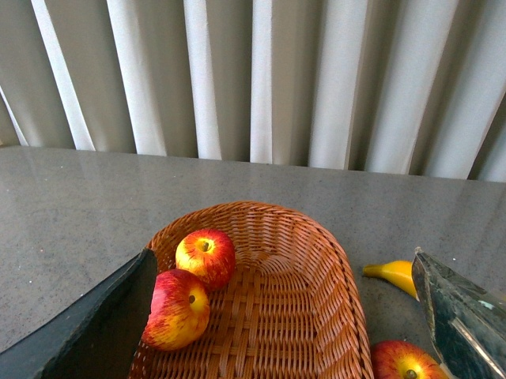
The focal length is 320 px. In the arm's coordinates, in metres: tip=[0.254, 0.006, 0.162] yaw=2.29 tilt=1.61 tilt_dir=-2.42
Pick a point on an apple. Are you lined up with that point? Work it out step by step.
Apple: at (404, 362)
Spot straight below the gripper: below the image
Error right in the image ≈ 0.124 m
Error up in the image ≈ 0.084 m
Image right, in the arm's axes = (cos(yaw), sin(yaw)) = (cos(2.29), sin(2.29)) = (-0.659, 0.752)
Image up, in the arm's axes = (-sin(yaw), cos(yaw)) = (-0.752, -0.659)
Move = error right × image right + error up × image up = 0.124 × (-0.659, 0.752) + 0.084 × (-0.752, -0.659) = (-0.145, 0.038) m
New position = tip + move = (0.254, 0.006) + (-0.145, 0.038) = (0.109, 0.044) m
Length of the move = √((-0.145)² + 0.038²) = 0.150 m
Lined up (within 0.02 m)? 0.150 ≥ 0.02, so no
